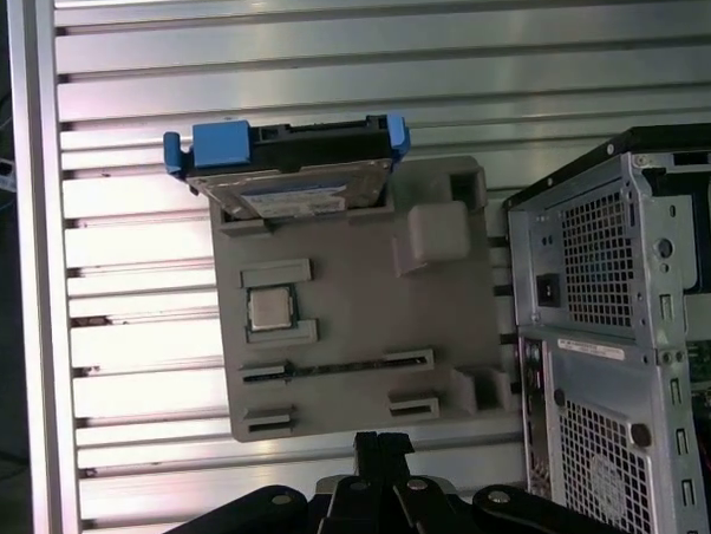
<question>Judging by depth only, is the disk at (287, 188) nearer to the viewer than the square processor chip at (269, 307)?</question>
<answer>Yep.</answer>
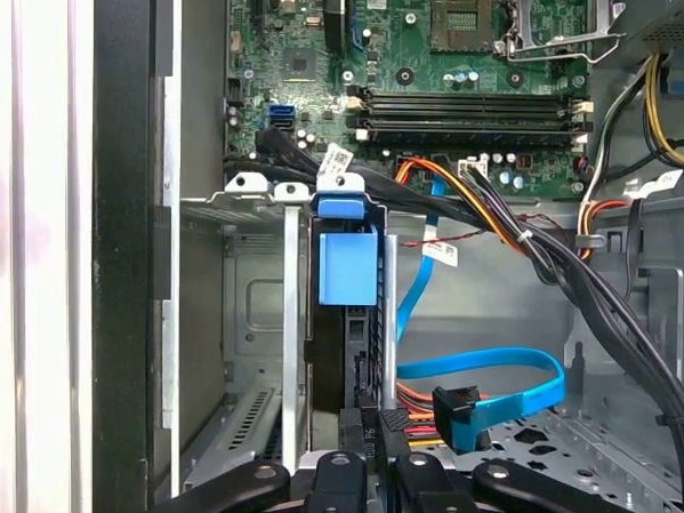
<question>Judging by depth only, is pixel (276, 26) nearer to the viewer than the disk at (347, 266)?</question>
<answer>Nope.</answer>
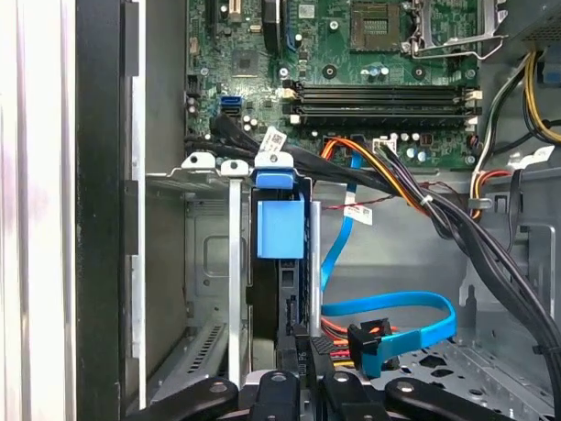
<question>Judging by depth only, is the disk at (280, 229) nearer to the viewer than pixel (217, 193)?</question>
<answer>Yep.</answer>
